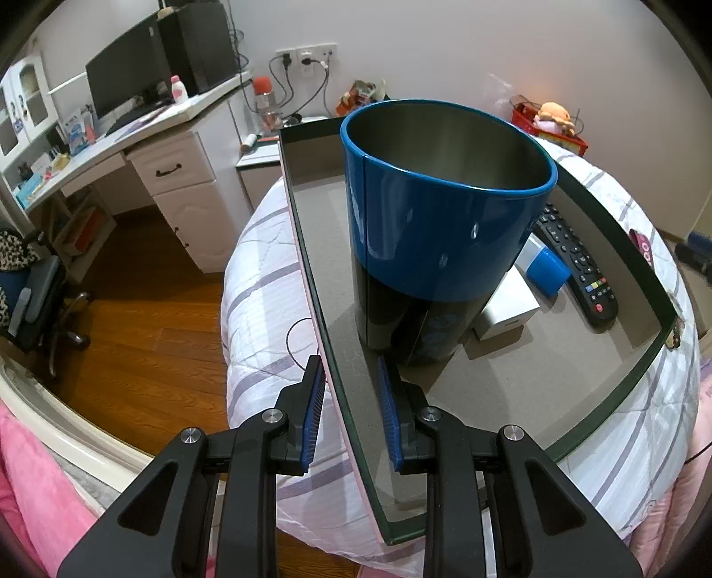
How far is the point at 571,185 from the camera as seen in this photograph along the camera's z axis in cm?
16.3

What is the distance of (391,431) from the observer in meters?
0.078

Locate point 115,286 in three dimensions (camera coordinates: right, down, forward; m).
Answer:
(-1.317, -0.032, 1.131)

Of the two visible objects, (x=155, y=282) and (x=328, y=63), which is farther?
(x=155, y=282)

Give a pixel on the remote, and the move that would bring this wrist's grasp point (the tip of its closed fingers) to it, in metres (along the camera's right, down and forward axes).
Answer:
(574, 267), offset (0.171, -0.054, 0.024)

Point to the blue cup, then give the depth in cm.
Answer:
[445, 222], 5.8 cm

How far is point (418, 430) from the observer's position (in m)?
0.075

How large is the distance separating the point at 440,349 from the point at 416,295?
0.048 metres

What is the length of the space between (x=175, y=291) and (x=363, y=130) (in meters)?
1.277

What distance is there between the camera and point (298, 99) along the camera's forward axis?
0.936 meters

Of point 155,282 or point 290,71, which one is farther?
point 155,282

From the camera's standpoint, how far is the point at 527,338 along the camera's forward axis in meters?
0.143

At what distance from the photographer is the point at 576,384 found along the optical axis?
12.1cm

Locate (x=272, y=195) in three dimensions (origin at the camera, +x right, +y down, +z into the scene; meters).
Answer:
(-0.074, -0.094, 0.247)

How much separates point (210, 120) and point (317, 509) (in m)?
0.928

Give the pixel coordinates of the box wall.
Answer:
(332, 378)

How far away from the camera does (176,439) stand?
61 millimetres

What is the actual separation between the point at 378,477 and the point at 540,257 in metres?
0.166

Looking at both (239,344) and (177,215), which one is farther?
(177,215)

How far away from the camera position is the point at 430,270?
0.072 metres
